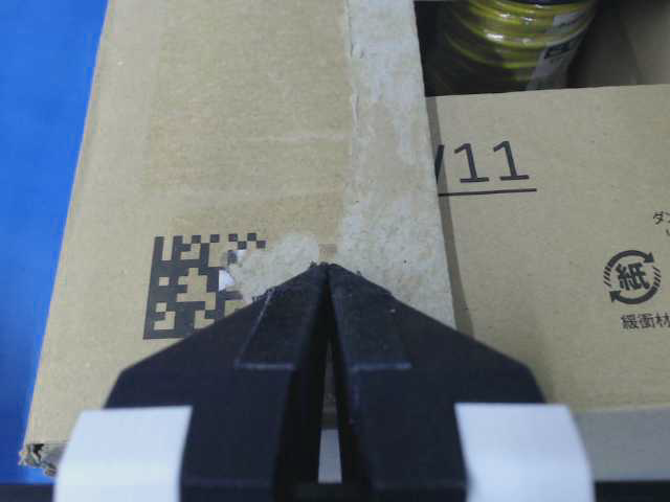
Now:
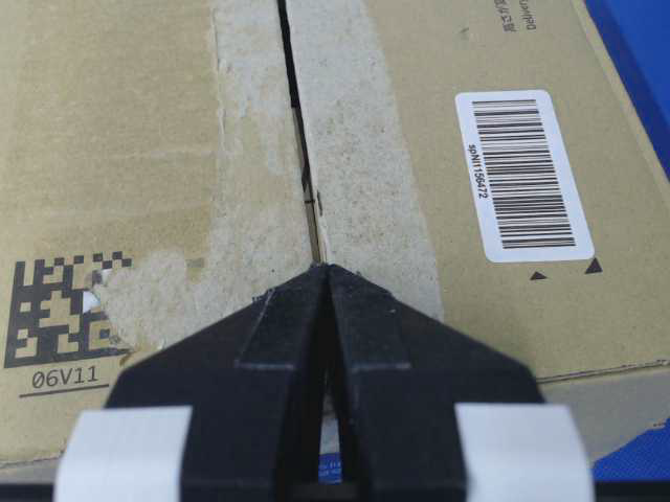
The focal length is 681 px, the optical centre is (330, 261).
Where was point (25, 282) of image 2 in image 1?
[164, 258]
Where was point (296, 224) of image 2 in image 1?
[429, 215]
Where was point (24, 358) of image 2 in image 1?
[162, 330]
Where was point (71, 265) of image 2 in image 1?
[208, 243]
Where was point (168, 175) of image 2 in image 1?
[301, 159]
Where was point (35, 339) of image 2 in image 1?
[172, 313]
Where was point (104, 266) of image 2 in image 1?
[239, 246]
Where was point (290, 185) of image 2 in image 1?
[423, 175]
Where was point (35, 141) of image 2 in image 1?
[173, 120]
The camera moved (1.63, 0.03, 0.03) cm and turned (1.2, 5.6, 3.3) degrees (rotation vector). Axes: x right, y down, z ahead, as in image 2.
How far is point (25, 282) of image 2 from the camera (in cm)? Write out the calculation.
Same point in image 1: (164, 258)
Lens distortion: small
With the camera's turn undone = (164, 258) rotated by (-1.2, -5.6, -3.3) degrees = (92, 284)
Disparity in x = 92 − 25 = 67 px
Pixels from centre = 92 − 330 = -238 px
Depth = (focal length × move right − pixels from centre × move ahead) / disparity = (681 × 1.63 − (-238) × 0.03) / 67 = (1110.03 − (-7.14)) / 67 = 1117.17 / 67 = 16.7 cm
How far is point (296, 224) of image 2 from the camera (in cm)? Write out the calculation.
Same point in image 1: (429, 215)
Lens distortion: small
With the camera's turn undone = (429, 215) rotated by (-1.2, -5.6, -3.3) degrees = (359, 226)
Disparity in x = 359 − 296 = 63 px
Pixels from centre = 359 − 330 = 29 px
Depth = (focal length × move right − pixels from centre × move ahead) / disparity = (681 × 1.63 − 29 × 0.03) / 63 = (1110.03 − 0.87) / 63 = 1109.16 / 63 = 17.6 cm
